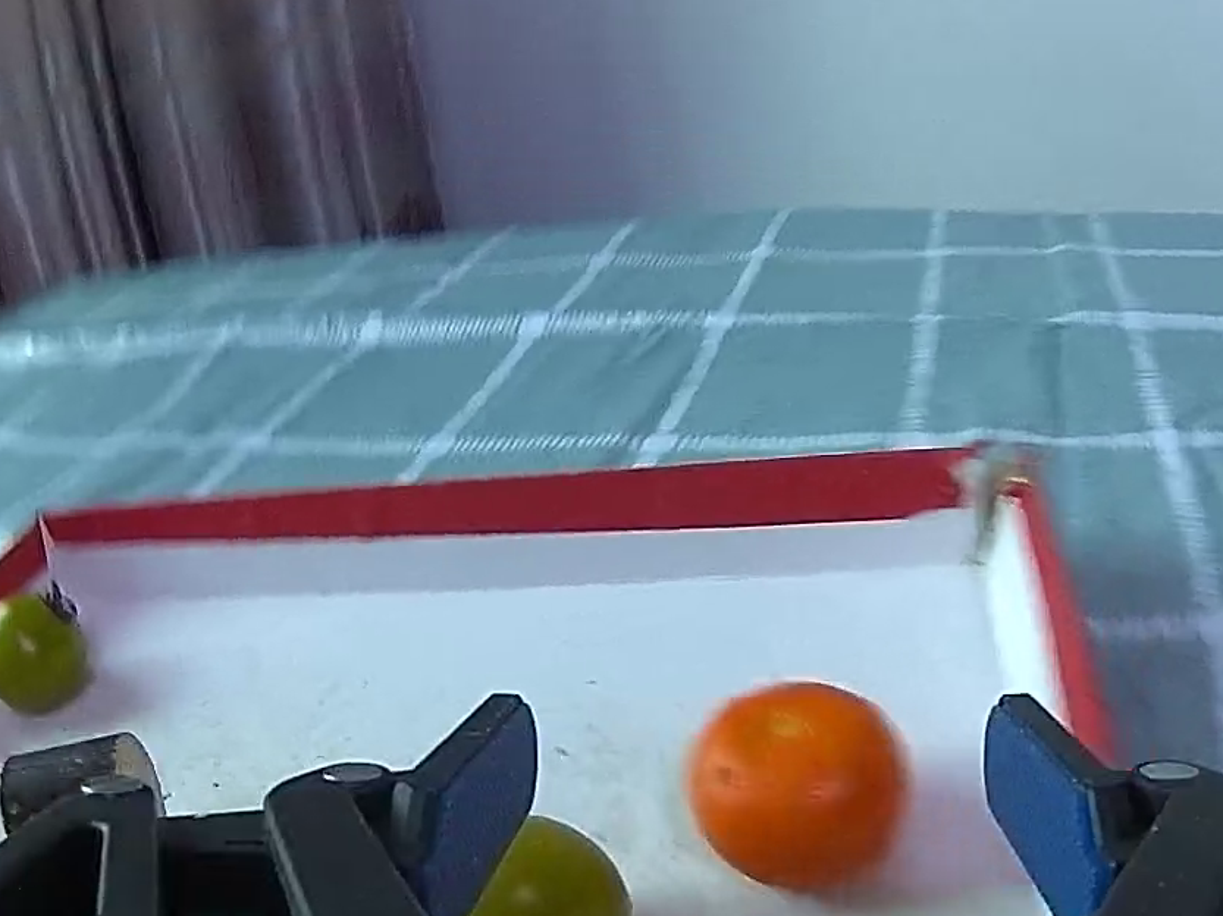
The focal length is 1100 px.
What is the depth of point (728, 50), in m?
1.140
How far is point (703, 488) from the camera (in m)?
0.305
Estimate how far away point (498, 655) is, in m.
0.290
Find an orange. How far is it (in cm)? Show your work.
Pixel: (793, 777)
Edges: (687, 786), (906, 786)
Apparent span = 906 - 687 = 219 px
True span ≈ 4.4 cm
Depth = focal length × true span / apparent span = 1100 × 4.4 / 219 = 22.1 cm
